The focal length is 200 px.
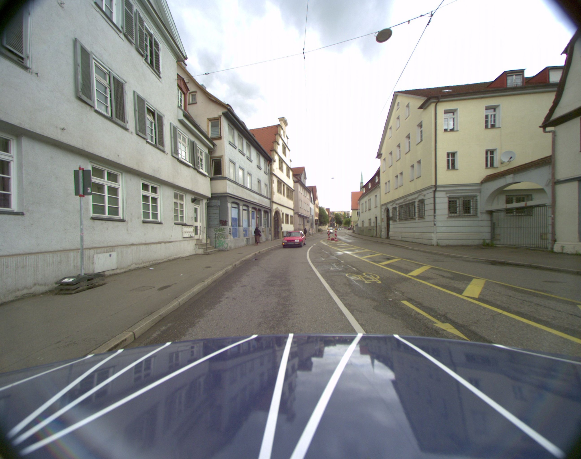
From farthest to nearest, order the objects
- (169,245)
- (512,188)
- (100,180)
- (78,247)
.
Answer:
(512,188)
(169,245)
(100,180)
(78,247)

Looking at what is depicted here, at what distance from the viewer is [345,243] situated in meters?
22.4

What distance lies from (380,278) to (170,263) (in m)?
8.91

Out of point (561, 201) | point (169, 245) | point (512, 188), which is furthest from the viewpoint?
point (512, 188)

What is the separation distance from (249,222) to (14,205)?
44.4 ft

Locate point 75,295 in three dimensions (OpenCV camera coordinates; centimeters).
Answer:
(-496, 147, 467)

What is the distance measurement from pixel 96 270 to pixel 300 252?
430 inches

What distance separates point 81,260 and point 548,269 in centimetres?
1513

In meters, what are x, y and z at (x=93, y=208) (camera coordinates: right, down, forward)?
(-5.90, -0.69, 6.06)

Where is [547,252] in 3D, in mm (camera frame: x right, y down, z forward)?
(13501, 1104, 10777)

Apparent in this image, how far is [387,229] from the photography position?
25.9 meters

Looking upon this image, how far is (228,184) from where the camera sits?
1415 centimetres

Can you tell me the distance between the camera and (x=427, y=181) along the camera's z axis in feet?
52.3

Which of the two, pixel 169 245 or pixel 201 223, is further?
pixel 201 223

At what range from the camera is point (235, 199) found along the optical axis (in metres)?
15.0

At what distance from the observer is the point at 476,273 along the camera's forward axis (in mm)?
7392

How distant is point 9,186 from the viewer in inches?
168

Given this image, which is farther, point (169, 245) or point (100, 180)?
point (169, 245)

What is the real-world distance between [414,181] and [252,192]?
14389 millimetres

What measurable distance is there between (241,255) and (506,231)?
61.6 ft

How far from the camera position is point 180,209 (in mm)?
10827

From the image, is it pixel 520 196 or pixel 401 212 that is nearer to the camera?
pixel 520 196

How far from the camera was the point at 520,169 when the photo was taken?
12.2m
